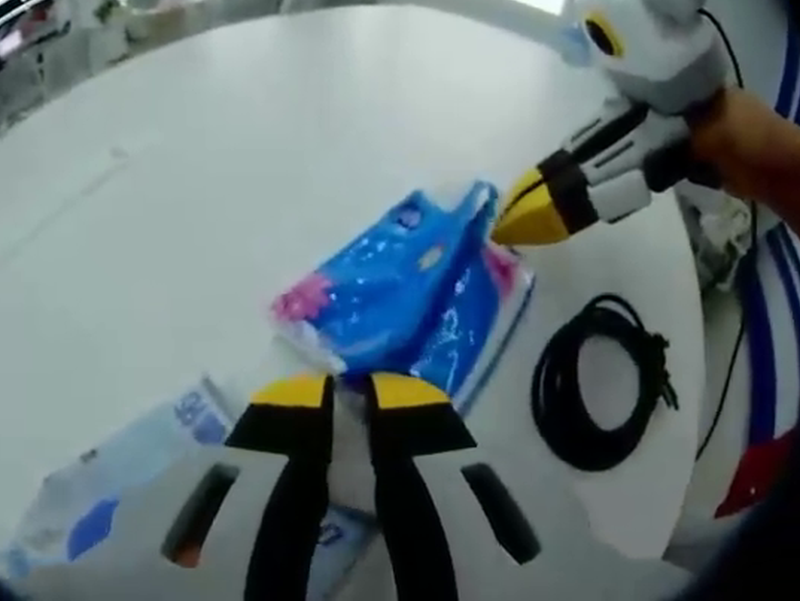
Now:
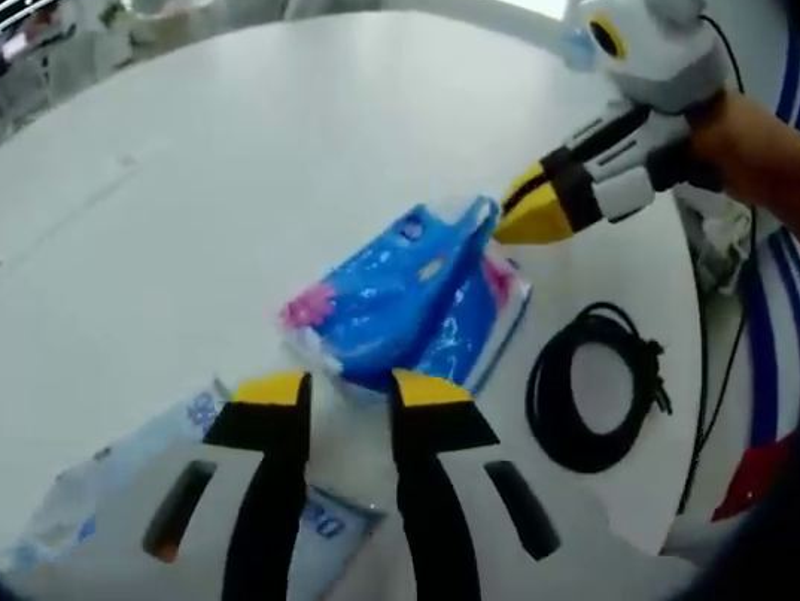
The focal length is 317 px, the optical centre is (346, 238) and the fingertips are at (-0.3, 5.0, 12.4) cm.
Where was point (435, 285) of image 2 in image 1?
[438, 274]
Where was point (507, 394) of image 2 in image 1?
[511, 389]
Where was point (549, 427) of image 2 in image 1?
[554, 423]
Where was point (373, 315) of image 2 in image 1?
[371, 307]
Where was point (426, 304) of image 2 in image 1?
[429, 295]
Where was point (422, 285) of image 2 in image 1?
[423, 274]
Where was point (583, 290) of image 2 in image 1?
[588, 280]
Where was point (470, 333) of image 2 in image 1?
[471, 325]
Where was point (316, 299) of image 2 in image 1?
[312, 290]
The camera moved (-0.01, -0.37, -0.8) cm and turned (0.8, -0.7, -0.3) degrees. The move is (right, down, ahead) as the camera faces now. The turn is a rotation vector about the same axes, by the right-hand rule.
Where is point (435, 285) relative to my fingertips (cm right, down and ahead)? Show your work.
Match in image 1: (438, 274)
Lens distortion: small
With the camera's turn undone = (438, 274) rotated by (-0.8, 0.7, 0.3) degrees = (442, 279)
Shift in x = 442 − 435 = 7 px, too small to triangulate
Estimated depth ≈ 15.2 cm
Right of the camera ≈ 4.5 cm
Down from the camera ≈ 2.3 cm
Offset = (right, down, depth) − fingertips = (4.5, 2.3, 15.2) − (-0.3, 5.0, 12.4) = (4.8, -2.7, 2.8) cm
Between the fingers? no
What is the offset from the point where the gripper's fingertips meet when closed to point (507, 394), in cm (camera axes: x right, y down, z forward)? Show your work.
Match in image 1: (511, 389)
Lens distortion: too large to triangulate
Estimated depth ≈ 14.2 cm
Right of the camera ≈ 8.8 cm
Down from the camera ≈ 8.5 cm
Offset = (right, down, depth) − fingertips = (8.8, 8.5, 14.2) − (-0.3, 5.0, 12.4) = (9.1, 3.5, 1.8) cm
Between the fingers? no
